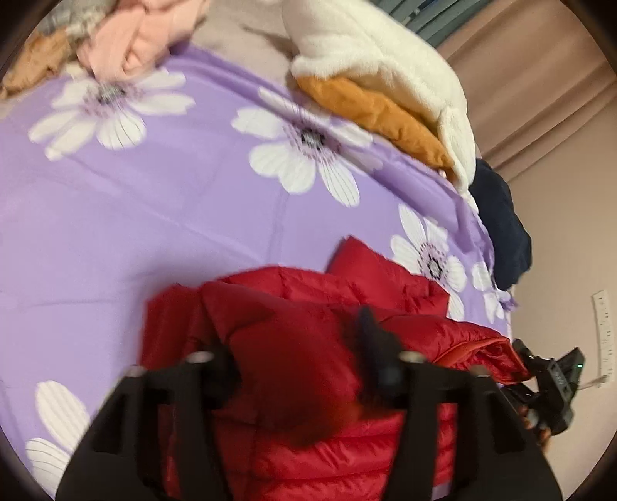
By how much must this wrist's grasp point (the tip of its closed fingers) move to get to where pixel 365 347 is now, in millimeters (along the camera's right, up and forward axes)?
(22, -1, -43)

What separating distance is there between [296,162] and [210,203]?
130 mm

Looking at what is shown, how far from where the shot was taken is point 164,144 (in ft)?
0.710

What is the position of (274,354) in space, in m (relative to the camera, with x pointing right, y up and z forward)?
(-0.013, -0.037, 0.084)

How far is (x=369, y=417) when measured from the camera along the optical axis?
2.99 inches

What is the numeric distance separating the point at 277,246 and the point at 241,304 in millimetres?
141

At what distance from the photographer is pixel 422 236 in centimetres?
38.6

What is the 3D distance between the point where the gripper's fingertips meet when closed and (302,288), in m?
0.070

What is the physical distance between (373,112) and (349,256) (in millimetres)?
228

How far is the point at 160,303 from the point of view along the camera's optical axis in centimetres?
12.6

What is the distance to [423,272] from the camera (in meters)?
0.349

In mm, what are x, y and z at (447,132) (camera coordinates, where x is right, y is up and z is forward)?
(248, 223, 335)

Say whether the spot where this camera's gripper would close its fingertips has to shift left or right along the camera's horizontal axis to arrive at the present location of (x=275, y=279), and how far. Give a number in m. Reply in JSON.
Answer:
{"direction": "left", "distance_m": 0.027}

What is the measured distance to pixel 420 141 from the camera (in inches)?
13.12

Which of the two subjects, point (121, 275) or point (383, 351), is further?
point (121, 275)

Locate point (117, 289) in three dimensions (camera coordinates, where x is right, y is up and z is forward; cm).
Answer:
(-15.8, -2.7, 14.9)

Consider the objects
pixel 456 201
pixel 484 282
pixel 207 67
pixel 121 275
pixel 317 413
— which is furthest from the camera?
pixel 484 282

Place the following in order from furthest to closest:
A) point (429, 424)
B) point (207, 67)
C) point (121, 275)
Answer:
point (207, 67), point (121, 275), point (429, 424)

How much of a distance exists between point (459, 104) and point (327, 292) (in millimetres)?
436

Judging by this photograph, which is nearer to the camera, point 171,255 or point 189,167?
point 171,255

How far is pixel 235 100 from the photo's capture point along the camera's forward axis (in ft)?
0.962

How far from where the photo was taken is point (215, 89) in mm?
285

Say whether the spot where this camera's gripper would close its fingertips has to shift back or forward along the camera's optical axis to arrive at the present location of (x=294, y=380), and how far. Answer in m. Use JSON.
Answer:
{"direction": "back", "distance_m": 0.054}

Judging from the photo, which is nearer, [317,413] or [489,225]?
[317,413]

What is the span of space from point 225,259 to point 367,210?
0.688 feet

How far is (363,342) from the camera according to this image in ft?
0.297

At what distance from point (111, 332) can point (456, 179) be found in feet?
1.733
